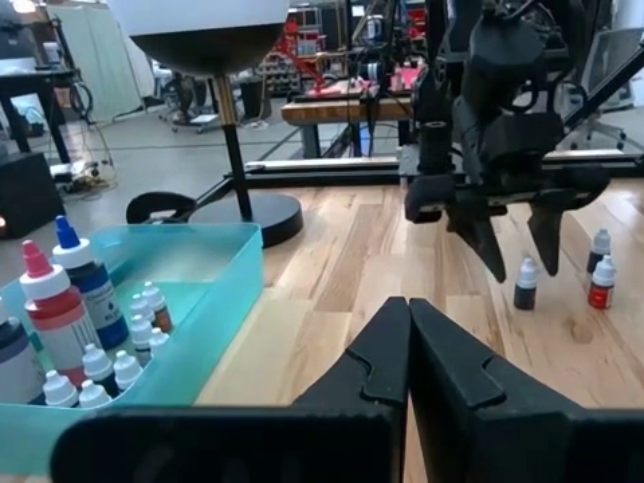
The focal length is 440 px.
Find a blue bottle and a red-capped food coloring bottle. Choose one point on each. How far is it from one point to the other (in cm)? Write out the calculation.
Blue bottle: at (73, 254), depth ≈ 34.7 cm
Red-capped food coloring bottle: at (52, 306), depth ≈ 30.9 cm
Gap across the image ≈ 3.9 cm
Depth gap = 34.7 − 30.9 = 3.8 cm
Distance = √(gap across the image² + depth gap²) = √(3.9² + 3.8²) = 5.4 cm
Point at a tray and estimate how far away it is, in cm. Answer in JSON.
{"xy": [199, 260], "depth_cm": 48.2}
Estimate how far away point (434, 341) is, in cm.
8.0
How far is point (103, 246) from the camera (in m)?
0.467
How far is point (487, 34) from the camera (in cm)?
36.9
